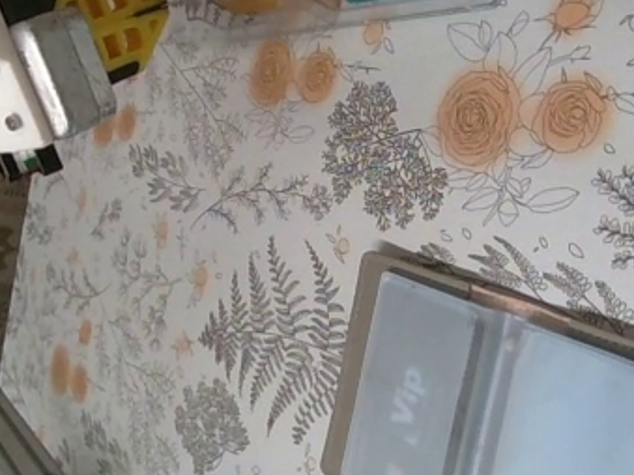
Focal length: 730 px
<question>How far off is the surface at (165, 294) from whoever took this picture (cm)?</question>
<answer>about 47.1 centimeters</answer>
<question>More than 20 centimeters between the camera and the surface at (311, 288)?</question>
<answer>yep</answer>
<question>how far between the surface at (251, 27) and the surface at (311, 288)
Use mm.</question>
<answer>about 163 millimeters</answer>
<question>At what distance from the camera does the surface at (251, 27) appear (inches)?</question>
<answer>about 16.5 inches</answer>
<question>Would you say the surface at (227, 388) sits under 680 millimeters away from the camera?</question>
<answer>yep</answer>
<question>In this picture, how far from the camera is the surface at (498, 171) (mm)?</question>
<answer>about 285 millimeters</answer>
